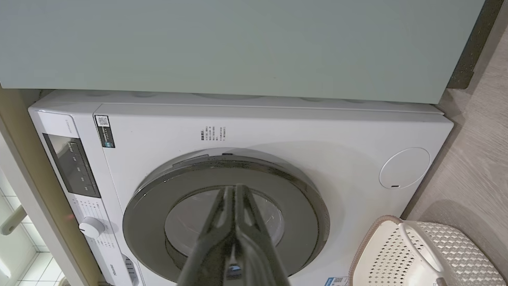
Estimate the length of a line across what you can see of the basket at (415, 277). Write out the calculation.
Actual size ~ 31.0 cm
Endpoints: (349, 277), (502, 277)
Size in the image = 502 - 349 = 153 px
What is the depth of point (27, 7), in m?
0.364
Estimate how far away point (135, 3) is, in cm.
36.3
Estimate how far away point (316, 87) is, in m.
0.441
